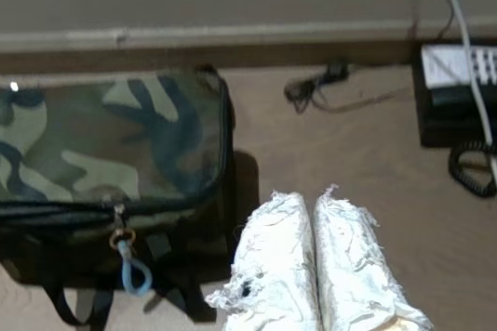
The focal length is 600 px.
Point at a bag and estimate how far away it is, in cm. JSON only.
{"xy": [91, 185], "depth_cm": 66.5}
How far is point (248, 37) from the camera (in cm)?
90.1
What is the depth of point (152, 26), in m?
0.90
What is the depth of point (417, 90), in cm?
88.8
